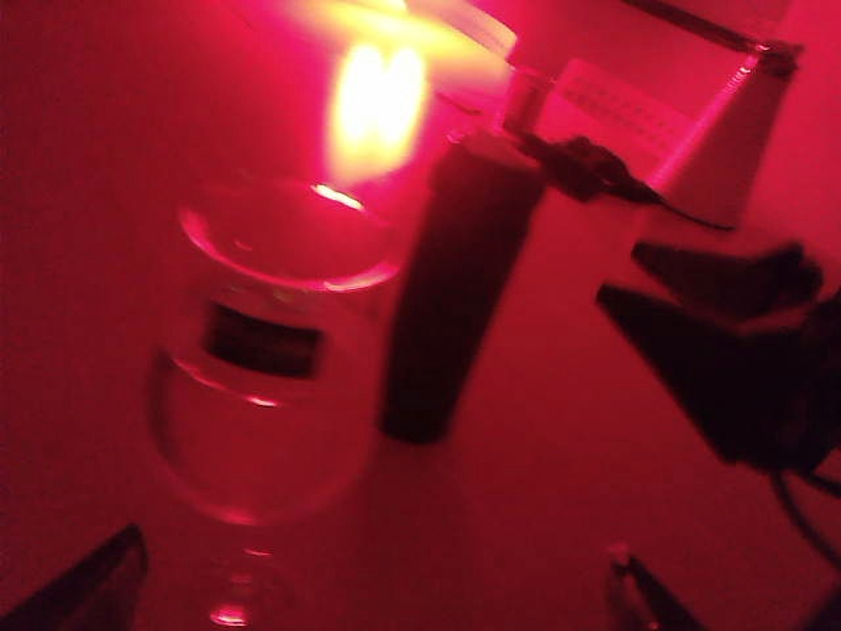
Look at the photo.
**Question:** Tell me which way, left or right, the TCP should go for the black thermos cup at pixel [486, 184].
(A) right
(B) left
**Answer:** A

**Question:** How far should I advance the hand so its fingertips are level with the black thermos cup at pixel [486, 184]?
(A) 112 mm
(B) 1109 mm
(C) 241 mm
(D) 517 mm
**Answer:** C

